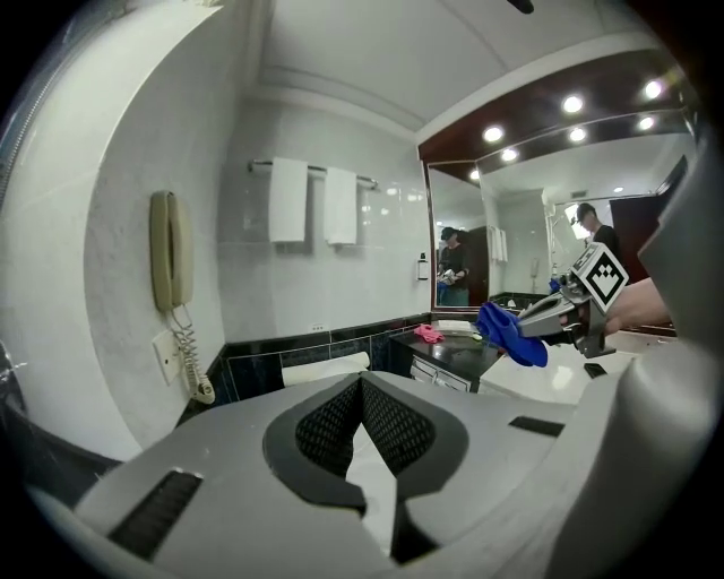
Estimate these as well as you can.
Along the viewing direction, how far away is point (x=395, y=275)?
94.4 cm

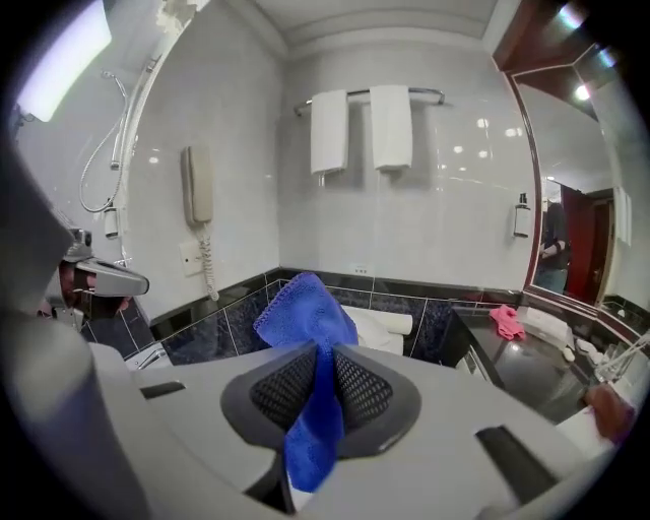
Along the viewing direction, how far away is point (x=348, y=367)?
8.2 cm

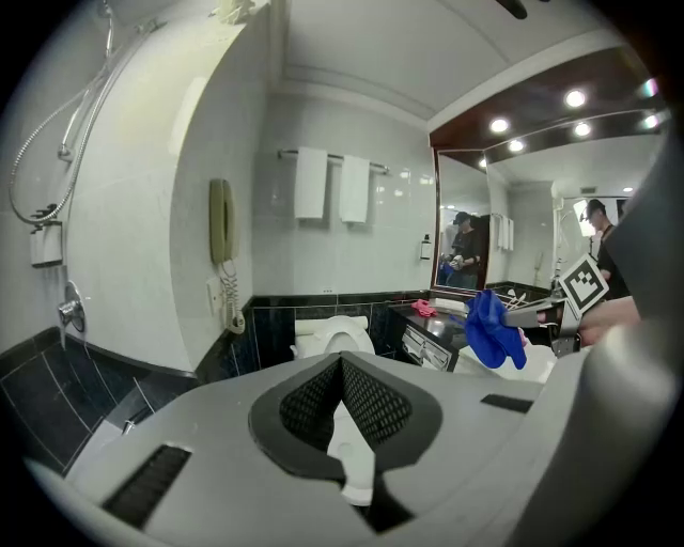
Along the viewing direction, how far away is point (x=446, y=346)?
57.7 cm

